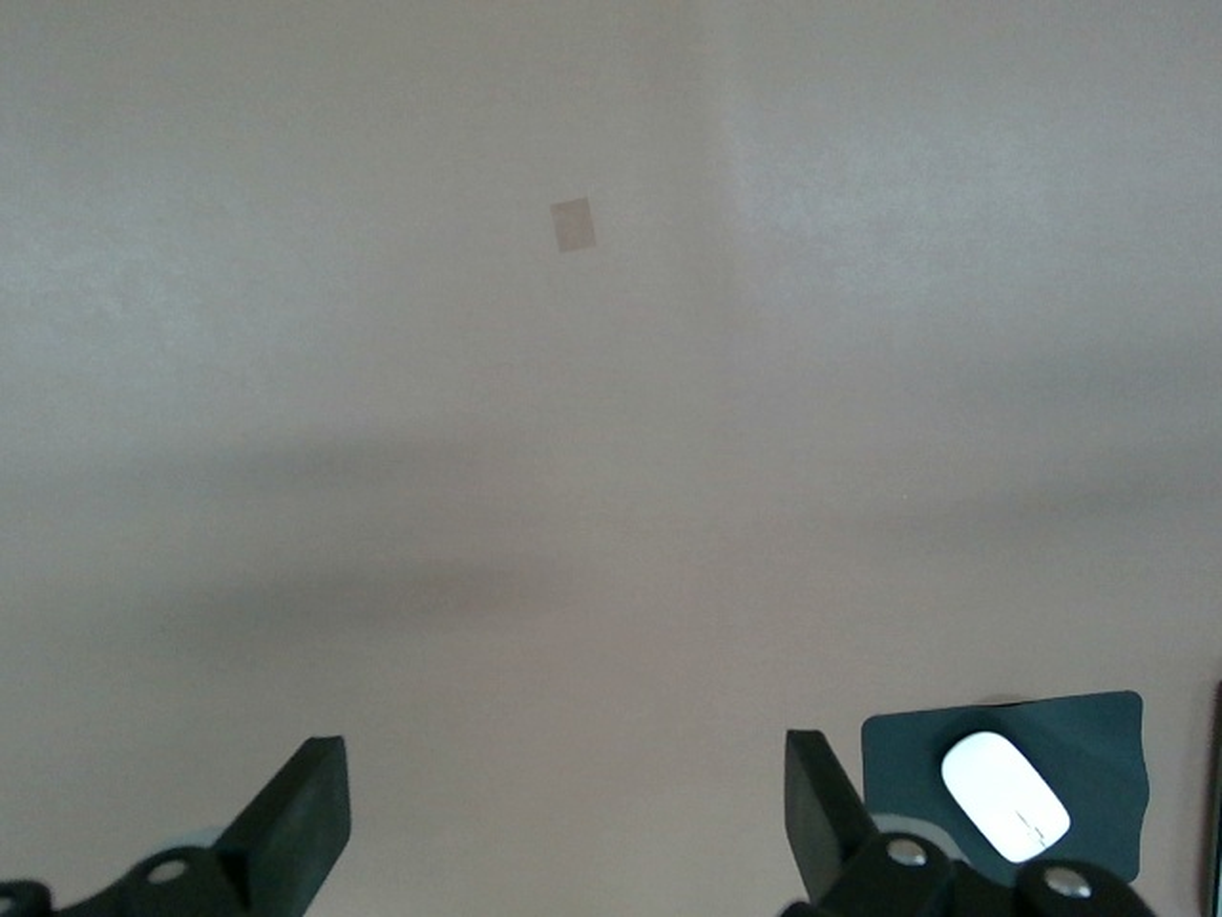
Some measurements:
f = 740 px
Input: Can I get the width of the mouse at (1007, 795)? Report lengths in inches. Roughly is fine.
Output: 2 inches.
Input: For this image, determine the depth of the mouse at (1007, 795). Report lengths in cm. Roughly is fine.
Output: 52 centimeters.
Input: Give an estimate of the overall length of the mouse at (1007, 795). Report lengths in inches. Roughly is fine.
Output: 4 inches.
